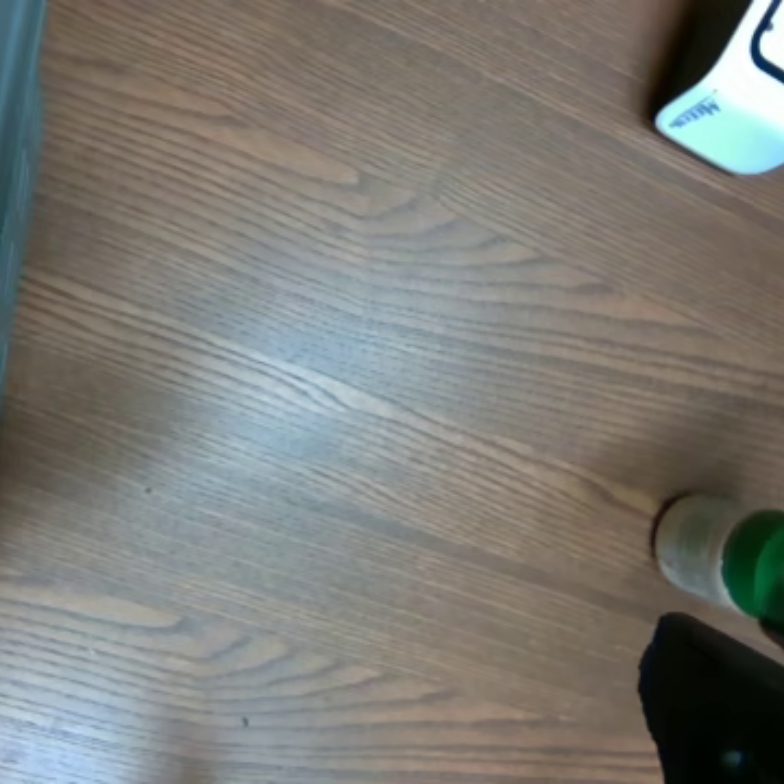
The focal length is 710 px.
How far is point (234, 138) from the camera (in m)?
0.408
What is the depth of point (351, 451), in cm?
43.2
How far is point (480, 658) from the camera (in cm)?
45.8
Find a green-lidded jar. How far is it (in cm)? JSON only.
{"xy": [758, 562], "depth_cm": 39.9}
